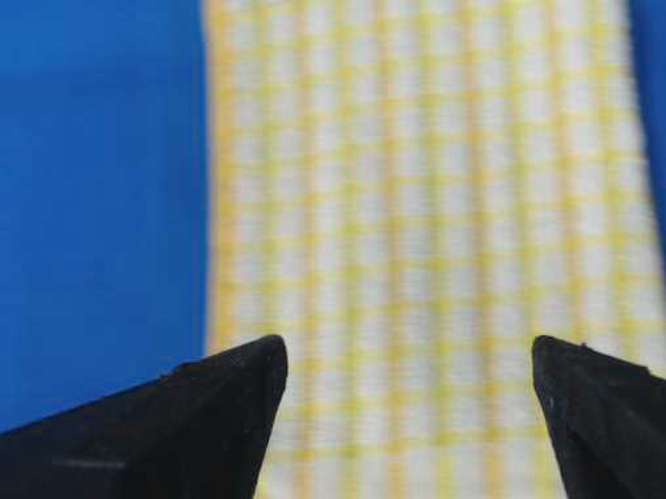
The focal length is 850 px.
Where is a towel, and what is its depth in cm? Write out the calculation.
Location: (433, 250)
Edge pixels: (212, 265), (660, 262)
Apparent span = √((660 - 212)² + (265 - 262)²) = 448 px
Actual span ≈ 13.9 cm
Distance from the camera = focal length × actual span / apparent span = 850 × 13.9 / 448 = 26.4 cm
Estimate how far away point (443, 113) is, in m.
0.272
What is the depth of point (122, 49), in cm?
30.0
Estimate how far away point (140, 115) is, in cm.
29.2
